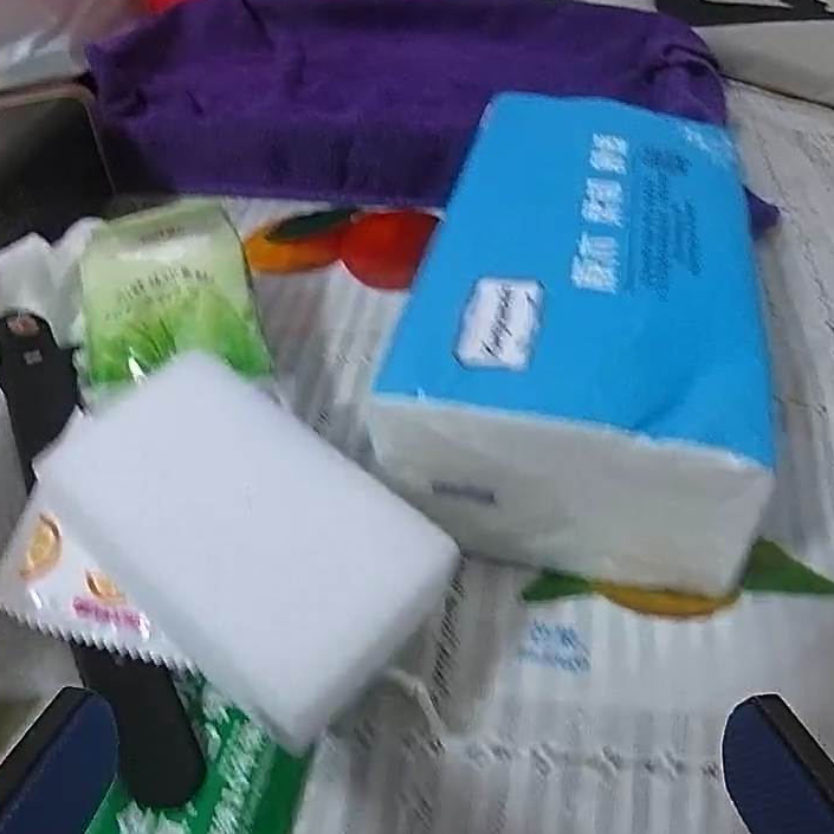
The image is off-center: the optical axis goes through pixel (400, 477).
Where would the tissue pack be in the camera's coordinate system (x right, y down, z forward)? Give x, y, z in centimetres.
3.0, -1.8, 14.2
What is the camera-relative position of the green packet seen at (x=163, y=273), in centimetres, with the axes x right, y down, z forward?
-8.0, -6.7, 21.2
